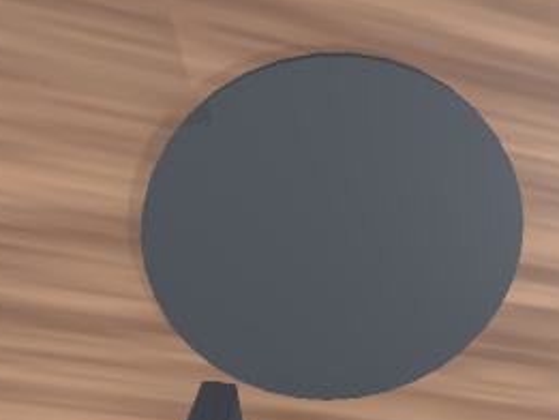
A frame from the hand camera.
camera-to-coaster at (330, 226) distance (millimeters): 212
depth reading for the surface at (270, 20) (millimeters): 195
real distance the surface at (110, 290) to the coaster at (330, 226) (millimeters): 63
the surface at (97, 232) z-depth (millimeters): 218
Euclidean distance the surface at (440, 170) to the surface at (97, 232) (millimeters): 91
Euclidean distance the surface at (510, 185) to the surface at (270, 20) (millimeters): 75
